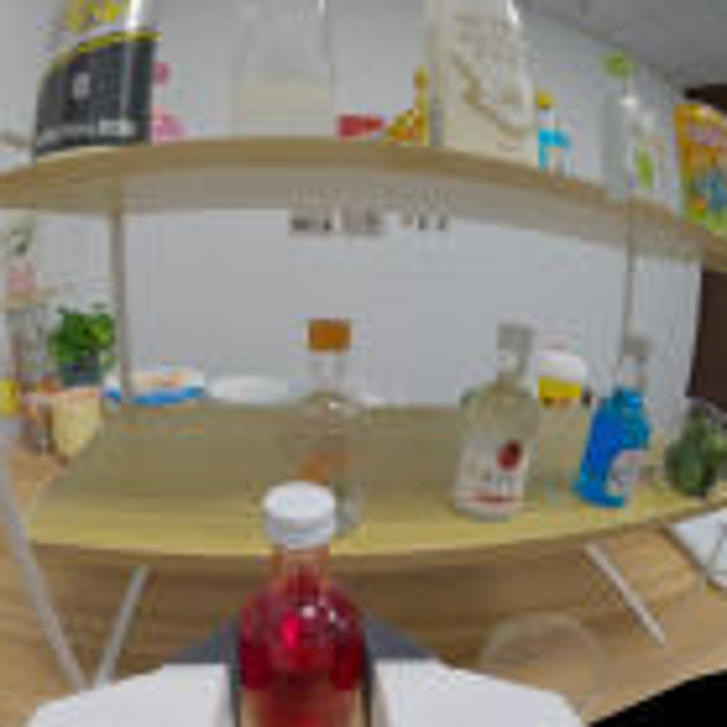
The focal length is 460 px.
<question>Point to a small bottle.</question>
<answer><300, 656></answer>
